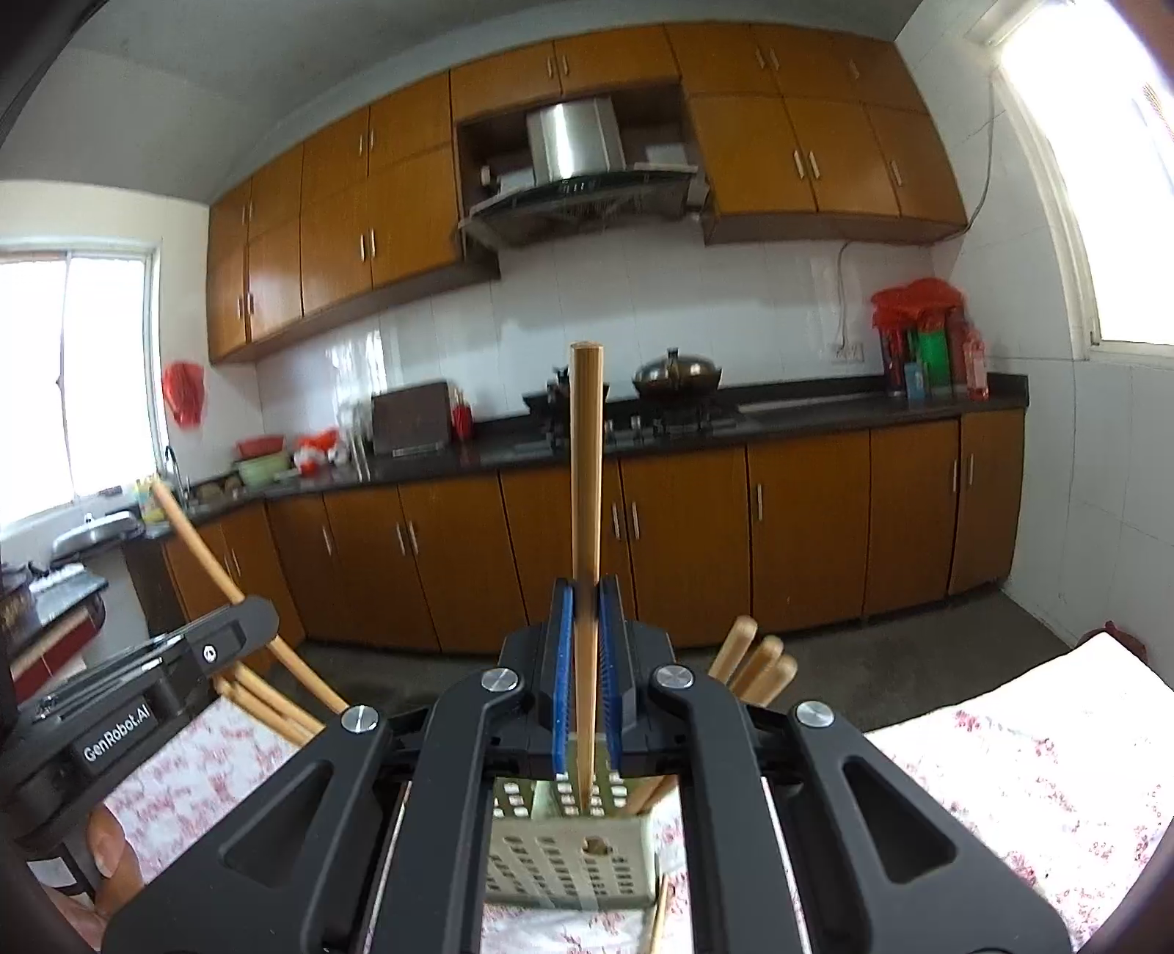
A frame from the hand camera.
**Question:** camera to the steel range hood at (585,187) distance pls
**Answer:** 50.7 in

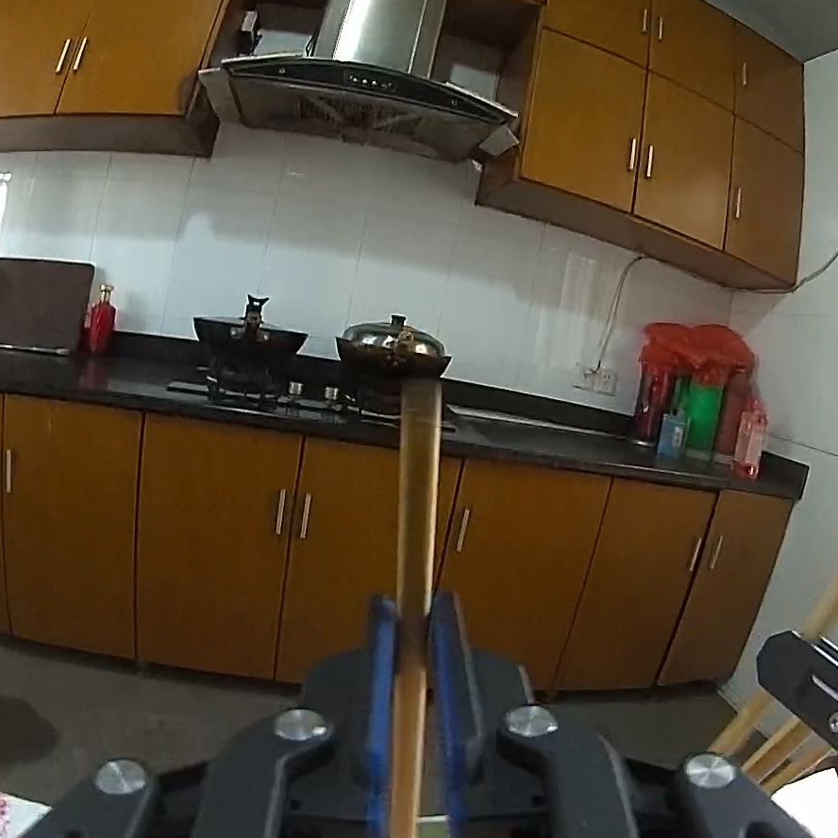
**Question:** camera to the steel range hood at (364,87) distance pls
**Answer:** 49.2 in

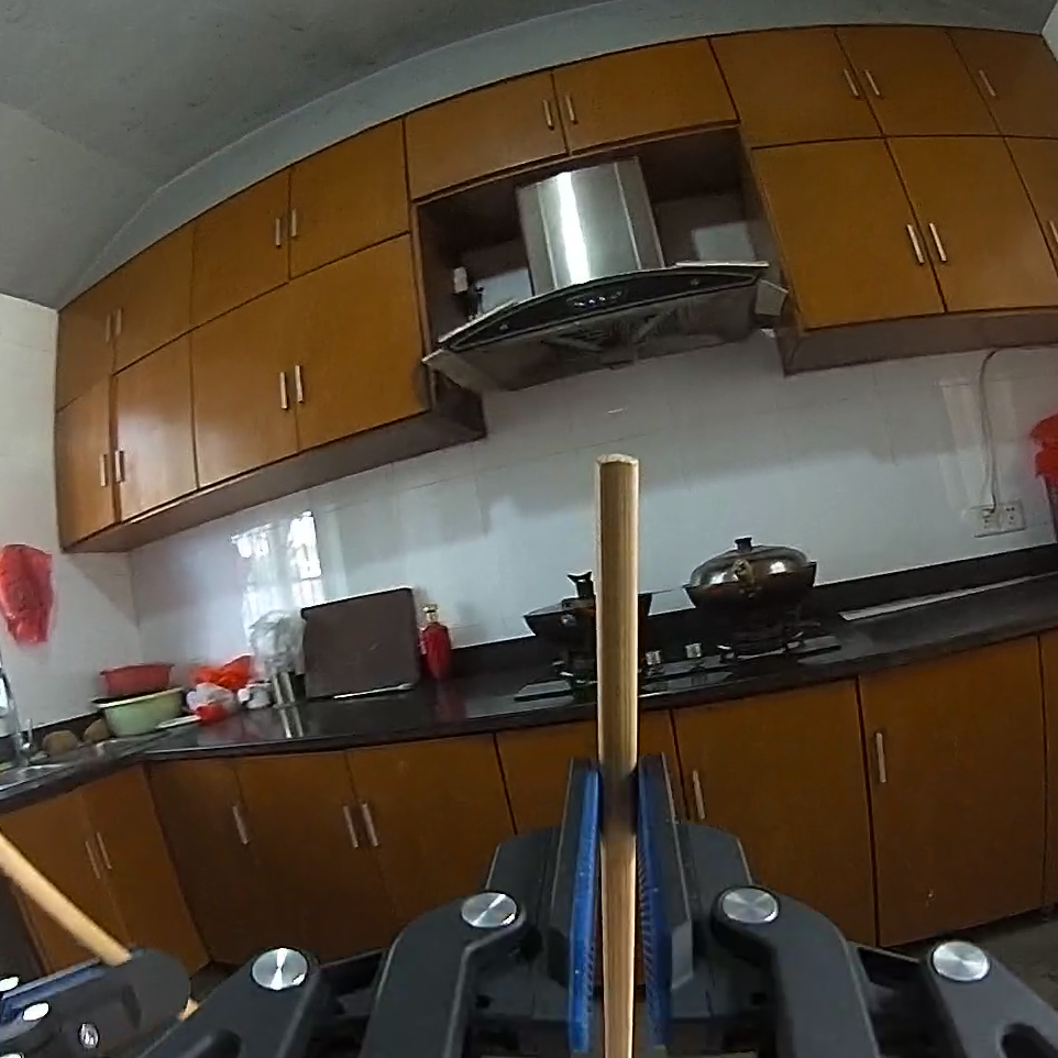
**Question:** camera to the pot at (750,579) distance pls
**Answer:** 59.0 in

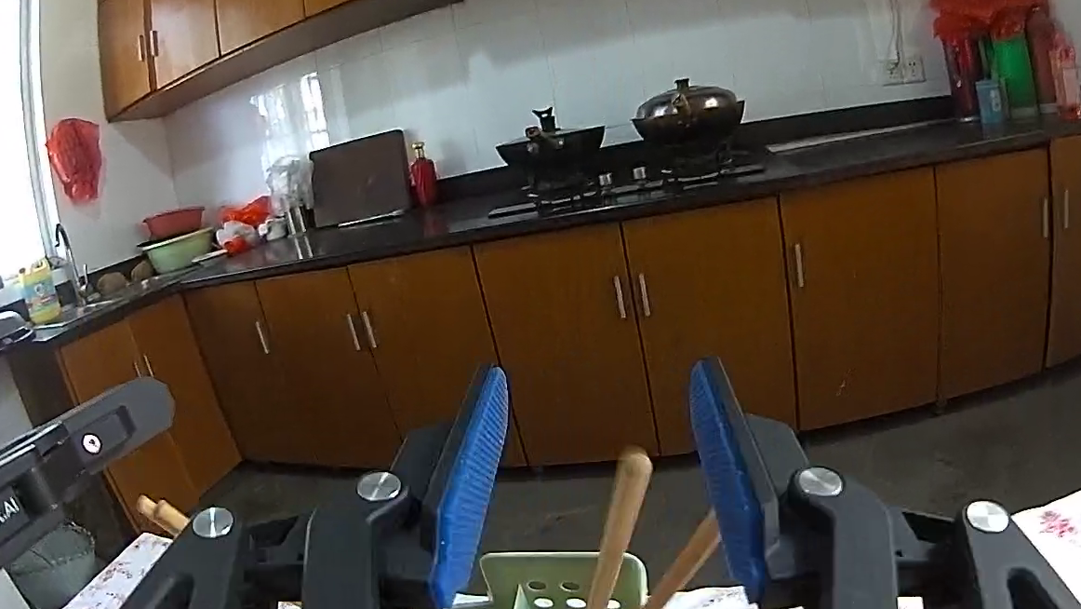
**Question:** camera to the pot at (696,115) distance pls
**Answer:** 58.3 in

